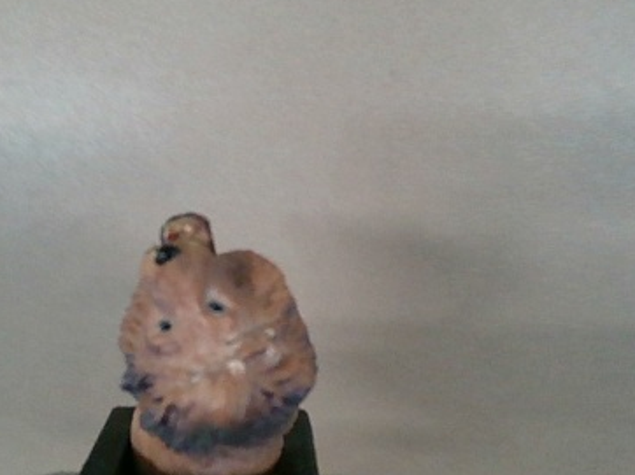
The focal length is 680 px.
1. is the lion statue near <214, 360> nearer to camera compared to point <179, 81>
Yes
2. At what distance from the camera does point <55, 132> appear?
24.5 cm
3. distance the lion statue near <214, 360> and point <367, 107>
15.9 cm
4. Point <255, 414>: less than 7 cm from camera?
No
